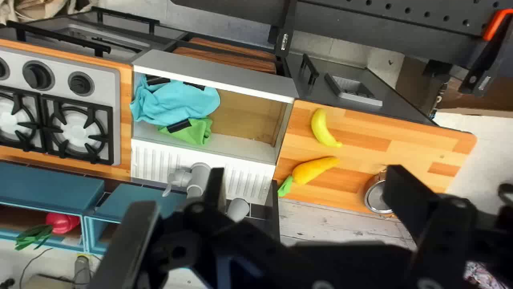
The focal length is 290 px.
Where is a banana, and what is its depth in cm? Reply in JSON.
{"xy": [321, 129], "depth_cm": 62.7}
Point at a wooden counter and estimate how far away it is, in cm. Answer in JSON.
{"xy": [417, 148], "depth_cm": 65.1}
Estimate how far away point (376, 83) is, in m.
0.918
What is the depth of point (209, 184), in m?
0.135
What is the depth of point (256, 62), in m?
0.885
